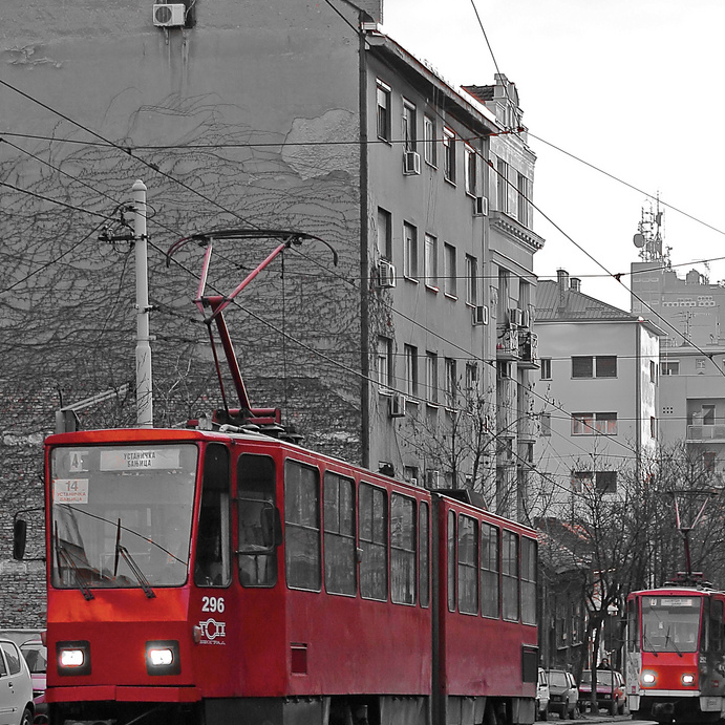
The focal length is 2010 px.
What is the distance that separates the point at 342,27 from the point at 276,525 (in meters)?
27.7

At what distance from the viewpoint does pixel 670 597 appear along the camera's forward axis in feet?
142

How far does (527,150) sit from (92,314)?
89.7ft

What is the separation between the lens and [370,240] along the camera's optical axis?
44.6 meters

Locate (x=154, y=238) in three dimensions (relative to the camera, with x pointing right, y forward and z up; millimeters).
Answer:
(-4444, 43257, 2650)

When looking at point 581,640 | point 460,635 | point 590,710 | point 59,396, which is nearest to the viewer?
point 460,635

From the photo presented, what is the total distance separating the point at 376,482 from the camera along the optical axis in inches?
824

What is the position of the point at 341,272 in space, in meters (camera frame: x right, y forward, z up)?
(-0.46, 43.85, 1.96)

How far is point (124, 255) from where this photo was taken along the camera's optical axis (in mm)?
43025

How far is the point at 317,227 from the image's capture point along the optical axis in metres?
43.8

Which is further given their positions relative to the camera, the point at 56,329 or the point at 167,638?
the point at 56,329

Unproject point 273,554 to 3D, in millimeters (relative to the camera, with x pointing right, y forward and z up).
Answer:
(-795, 17981, -1712)

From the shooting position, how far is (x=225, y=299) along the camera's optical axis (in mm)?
22074

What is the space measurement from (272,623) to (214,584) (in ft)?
2.32

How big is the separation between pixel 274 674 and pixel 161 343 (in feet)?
87.5

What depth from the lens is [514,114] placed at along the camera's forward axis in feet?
224

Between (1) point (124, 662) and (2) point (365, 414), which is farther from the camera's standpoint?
(2) point (365, 414)

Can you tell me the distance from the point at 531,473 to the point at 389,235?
24.2m

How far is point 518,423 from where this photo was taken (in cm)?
5888

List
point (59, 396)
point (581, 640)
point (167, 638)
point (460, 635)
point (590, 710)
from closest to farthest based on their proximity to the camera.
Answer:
point (167, 638) < point (460, 635) < point (59, 396) < point (590, 710) < point (581, 640)

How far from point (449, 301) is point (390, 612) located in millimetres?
30412

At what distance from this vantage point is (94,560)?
57.9ft

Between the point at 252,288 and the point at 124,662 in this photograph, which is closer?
the point at 124,662
